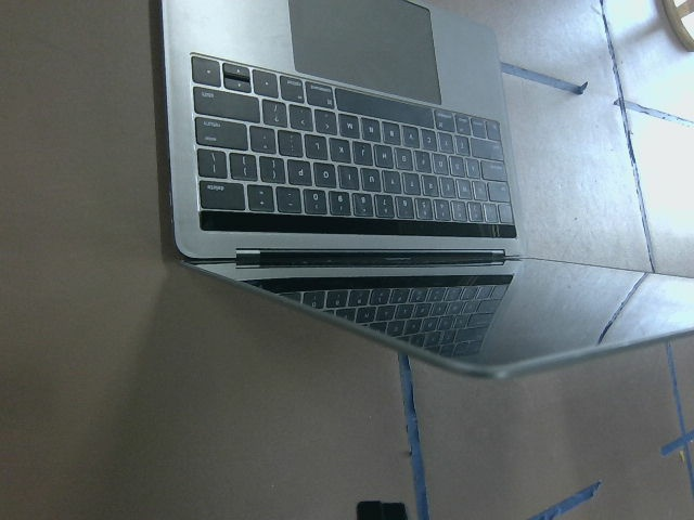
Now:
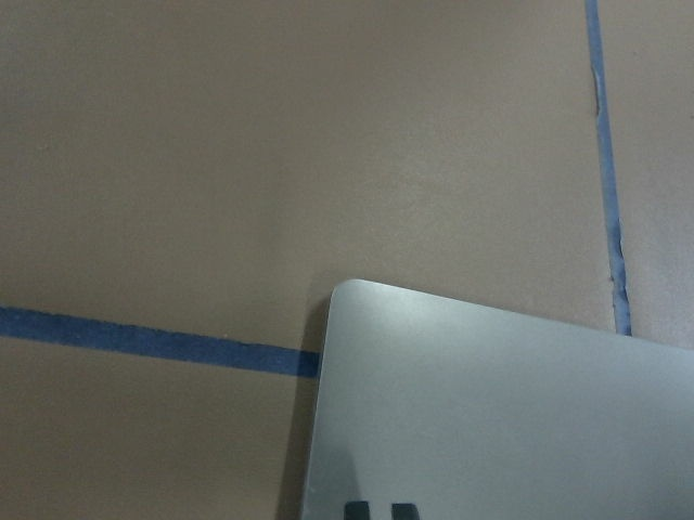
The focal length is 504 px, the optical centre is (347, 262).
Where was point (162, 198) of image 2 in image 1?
out of view
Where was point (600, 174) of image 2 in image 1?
out of view
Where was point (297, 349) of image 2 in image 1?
out of view
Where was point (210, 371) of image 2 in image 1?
out of view
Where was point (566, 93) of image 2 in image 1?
out of view
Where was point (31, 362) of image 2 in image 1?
out of view
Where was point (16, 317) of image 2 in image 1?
out of view
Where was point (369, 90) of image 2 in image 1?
out of view
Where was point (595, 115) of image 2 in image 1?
out of view
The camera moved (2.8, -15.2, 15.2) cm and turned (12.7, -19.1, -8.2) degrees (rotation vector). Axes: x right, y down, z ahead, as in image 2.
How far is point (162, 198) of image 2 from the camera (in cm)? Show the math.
Match in image 1: out of view, so can't triangulate
Estimated depth ≈ 19.7 cm
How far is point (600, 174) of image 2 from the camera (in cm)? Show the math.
Match in image 1: out of view, so can't triangulate
Estimated depth ≈ 27.7 cm
